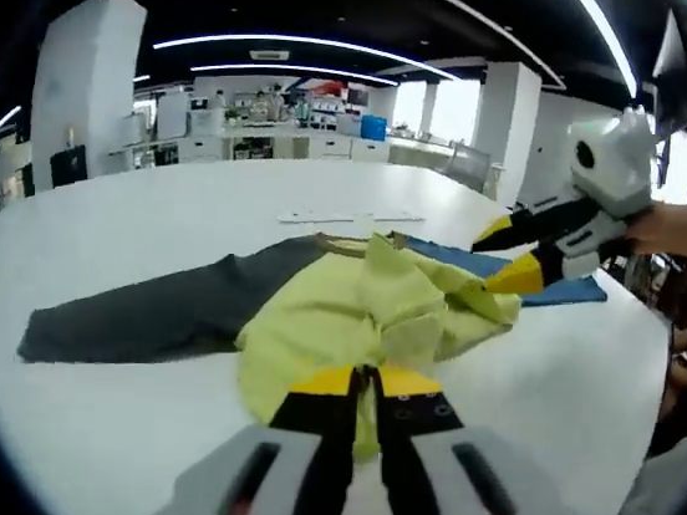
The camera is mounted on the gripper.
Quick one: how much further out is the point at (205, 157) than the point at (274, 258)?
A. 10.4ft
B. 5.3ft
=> B.
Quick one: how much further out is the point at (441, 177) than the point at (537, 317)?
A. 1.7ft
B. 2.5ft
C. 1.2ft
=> B.
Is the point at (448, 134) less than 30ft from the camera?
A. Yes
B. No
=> A.
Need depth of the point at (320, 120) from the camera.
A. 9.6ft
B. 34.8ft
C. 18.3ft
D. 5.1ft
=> C.
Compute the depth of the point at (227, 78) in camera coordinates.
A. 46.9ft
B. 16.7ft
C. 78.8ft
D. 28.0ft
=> B.
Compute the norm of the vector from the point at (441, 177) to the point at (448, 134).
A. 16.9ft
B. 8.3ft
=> A.
